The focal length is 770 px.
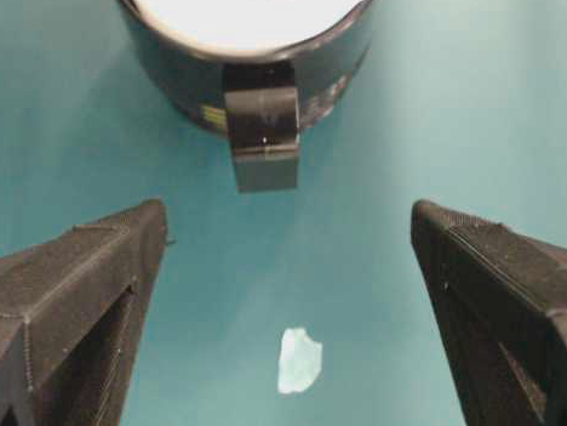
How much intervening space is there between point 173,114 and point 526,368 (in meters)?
0.15

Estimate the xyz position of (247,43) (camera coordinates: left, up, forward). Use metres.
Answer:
(0.008, 0.038, 0.172)

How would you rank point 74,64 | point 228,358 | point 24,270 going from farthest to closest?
point 74,64, point 228,358, point 24,270

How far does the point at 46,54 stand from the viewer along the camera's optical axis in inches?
9.65

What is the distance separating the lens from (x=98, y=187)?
9.23 inches

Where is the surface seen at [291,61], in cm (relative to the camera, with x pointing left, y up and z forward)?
(-0.2, 3.6, 18.0)

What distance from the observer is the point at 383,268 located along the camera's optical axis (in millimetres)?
228

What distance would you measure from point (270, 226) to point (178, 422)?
0.202ft

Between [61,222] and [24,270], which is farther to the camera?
[61,222]

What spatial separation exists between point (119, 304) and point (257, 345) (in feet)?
0.29

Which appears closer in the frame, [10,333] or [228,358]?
[10,333]

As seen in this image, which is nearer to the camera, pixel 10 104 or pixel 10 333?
pixel 10 333

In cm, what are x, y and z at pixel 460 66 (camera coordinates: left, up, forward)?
(-5.7, 4.7, 24.4)

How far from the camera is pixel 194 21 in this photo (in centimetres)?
16.9

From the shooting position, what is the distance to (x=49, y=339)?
102 mm

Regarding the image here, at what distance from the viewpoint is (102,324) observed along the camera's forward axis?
0.14 meters

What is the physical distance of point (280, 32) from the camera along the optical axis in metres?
0.17

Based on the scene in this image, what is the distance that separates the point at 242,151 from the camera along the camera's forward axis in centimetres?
17.6

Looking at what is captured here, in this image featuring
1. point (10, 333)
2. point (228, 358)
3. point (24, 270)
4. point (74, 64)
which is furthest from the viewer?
point (74, 64)

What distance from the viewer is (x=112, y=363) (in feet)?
0.44

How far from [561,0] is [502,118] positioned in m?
0.05

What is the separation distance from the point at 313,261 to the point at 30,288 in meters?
0.13
